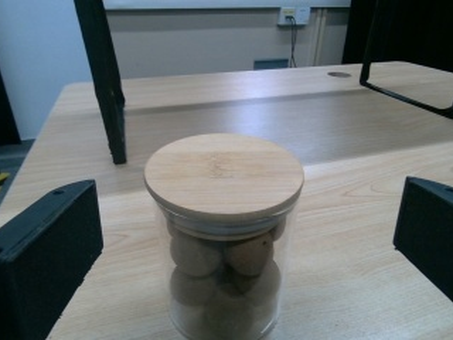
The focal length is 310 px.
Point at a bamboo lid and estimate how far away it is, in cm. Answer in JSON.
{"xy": [224, 177], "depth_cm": 11.7}
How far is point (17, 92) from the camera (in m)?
1.55
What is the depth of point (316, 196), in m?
0.24
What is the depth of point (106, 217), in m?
0.22
